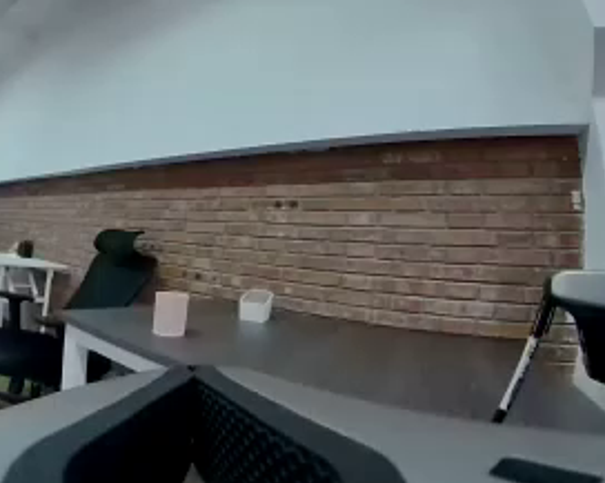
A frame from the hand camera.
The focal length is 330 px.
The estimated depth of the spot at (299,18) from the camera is 1356 mm.
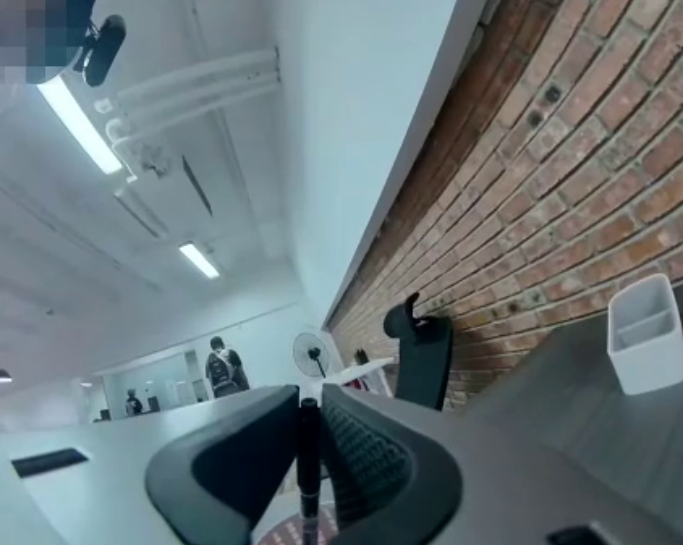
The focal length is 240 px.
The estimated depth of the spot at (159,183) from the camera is 1808 mm.
